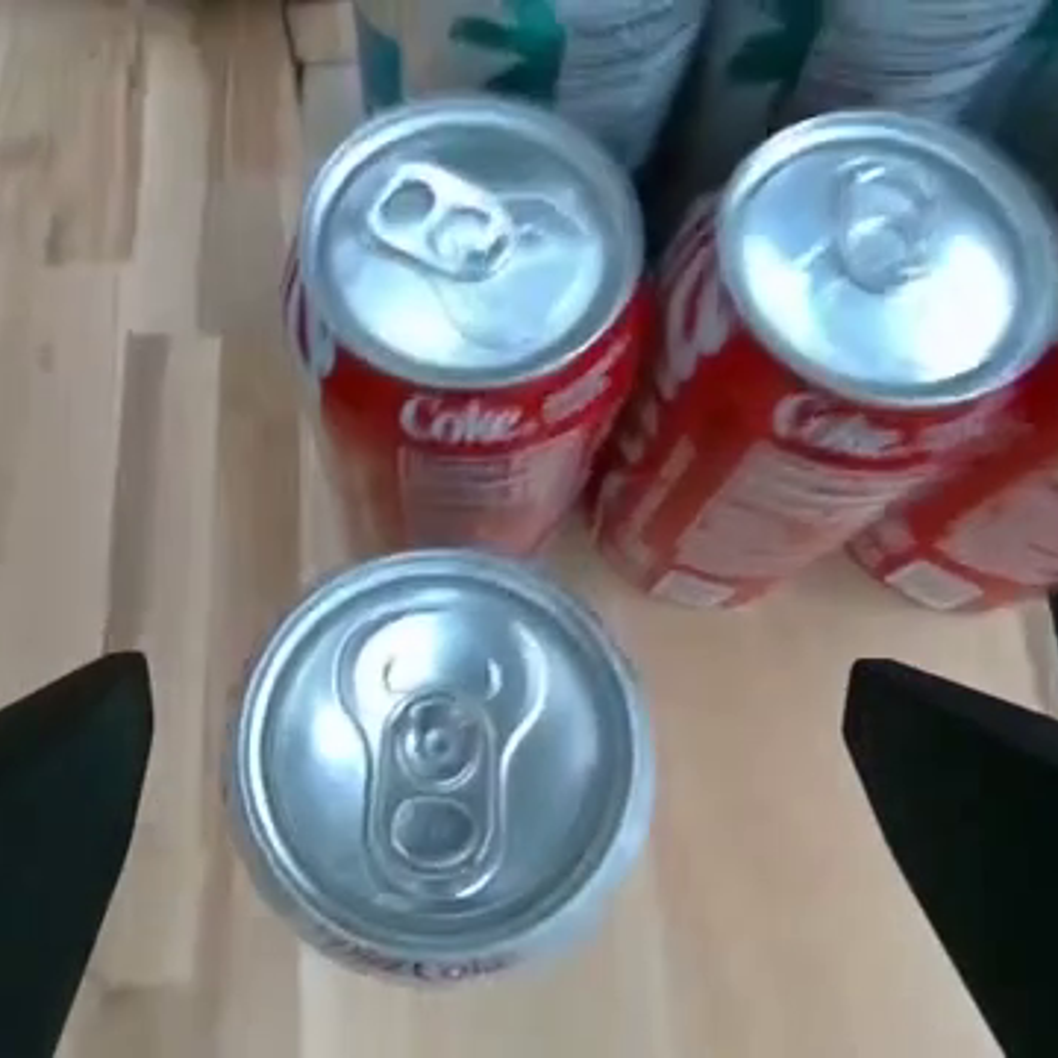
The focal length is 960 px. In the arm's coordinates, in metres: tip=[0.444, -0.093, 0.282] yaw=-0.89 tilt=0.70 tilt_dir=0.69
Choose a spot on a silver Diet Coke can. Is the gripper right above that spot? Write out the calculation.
Silver Diet Coke can: at (442, 762)
Going straight down, the gripper lands at: (509, 719)
Offset right in the image ≈ -0.009 m
Offset up in the image ≈ -0.006 m
Image right, in the arm's axes = (cos(yaw), sin(yaw)) = (cos(-0.89), sin(-0.89)) = (0.629, -0.777)
Image up, in the arm's axes = (-sin(yaw), cos(yaw)) = (0.777, 0.629)
Move = offset right * image right + offset up * image up = -0.009 * (0.629, -0.777) + (-0.006) * (0.777, 0.629) = (-0.010, 0.003) m
New position = tip + move = (0.444, -0.093) + (-0.010, 0.003) = (0.434, -0.090) m
Distance to move = sqrt((-0.010)^2 + 0.003^2) = 0.010 m
Lined up (within 0.02 m)? 0.010 < 0.02, so yes
